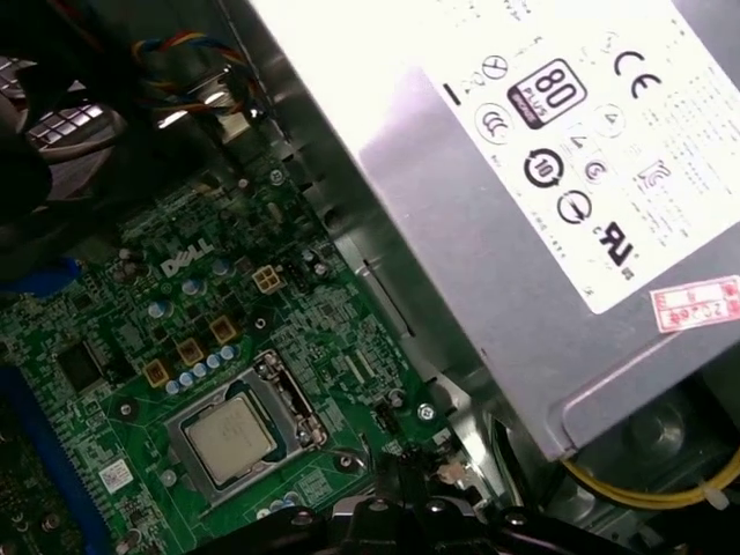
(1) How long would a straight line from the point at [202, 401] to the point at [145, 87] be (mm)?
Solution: 134 millimeters
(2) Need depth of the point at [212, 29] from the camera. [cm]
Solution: 14.6 centimeters
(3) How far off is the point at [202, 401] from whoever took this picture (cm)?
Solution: 21.1 centimeters
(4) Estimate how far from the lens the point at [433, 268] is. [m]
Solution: 0.076 meters
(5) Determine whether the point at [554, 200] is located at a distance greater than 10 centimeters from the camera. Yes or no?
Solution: no
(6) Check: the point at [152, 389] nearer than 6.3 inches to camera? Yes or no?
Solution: no
